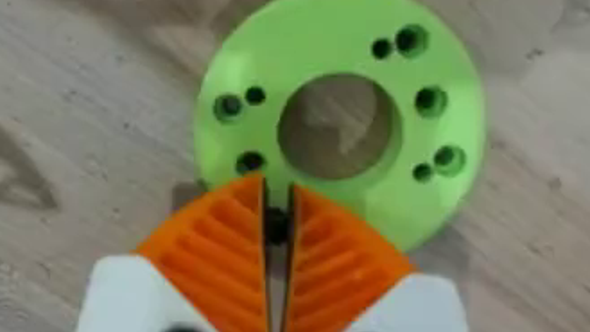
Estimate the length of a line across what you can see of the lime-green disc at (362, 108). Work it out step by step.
Physical size ≈ 8.9 cm
Opposite edges: (213, 61), (483, 147)
Apparent size = √((483 - 213)² + (147 - 61)²) = 283 px
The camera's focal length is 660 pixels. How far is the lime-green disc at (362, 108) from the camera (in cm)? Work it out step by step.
Depth = focal length · physical size / apparent size = 660 · 8.9 / 283 = 20.8 cm
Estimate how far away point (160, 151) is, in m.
0.223
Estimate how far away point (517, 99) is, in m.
0.219
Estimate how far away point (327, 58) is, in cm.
20.0
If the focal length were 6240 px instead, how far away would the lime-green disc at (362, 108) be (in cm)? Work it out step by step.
Depth = focal length · physical size / apparent size = 6240 · 8.9 / 283 = 196.2 cm
